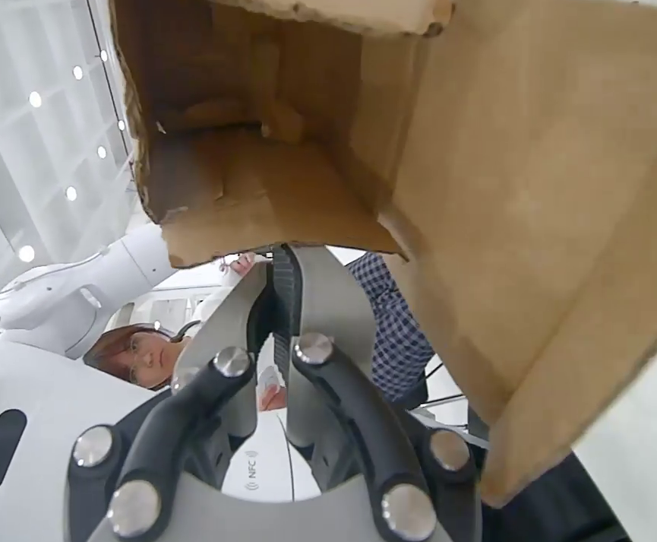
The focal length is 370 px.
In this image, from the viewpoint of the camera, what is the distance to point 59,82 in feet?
14.733

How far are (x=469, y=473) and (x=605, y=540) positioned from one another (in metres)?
0.726

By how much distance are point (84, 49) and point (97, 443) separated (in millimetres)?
7216

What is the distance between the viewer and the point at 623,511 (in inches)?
9.19

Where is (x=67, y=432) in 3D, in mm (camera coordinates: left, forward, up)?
(238, 305, -149)

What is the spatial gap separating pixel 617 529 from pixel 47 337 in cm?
85.7

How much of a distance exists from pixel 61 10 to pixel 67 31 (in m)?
0.286

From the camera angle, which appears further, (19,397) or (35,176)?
(35,176)

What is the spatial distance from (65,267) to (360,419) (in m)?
0.538

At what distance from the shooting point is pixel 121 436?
0.225 feet

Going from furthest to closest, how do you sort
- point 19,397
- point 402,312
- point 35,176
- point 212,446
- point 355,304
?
point 35,176 > point 402,312 > point 19,397 > point 355,304 > point 212,446

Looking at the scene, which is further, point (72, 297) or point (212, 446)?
point (72, 297)

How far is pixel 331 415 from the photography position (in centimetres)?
7.9

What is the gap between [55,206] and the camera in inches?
172.54

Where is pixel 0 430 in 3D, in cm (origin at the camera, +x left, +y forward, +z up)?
(27.9, 27.3, -13.8)

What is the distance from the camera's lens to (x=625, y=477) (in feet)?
0.755

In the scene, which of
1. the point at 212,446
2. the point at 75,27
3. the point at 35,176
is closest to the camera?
the point at 212,446

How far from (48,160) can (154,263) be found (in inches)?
209.16

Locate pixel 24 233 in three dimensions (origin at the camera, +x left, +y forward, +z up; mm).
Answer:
(3681, 3911, 450)

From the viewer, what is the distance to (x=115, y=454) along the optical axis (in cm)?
6.4

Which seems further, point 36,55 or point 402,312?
point 36,55

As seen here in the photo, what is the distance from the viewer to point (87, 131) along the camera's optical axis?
5093 millimetres

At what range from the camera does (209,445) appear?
76mm
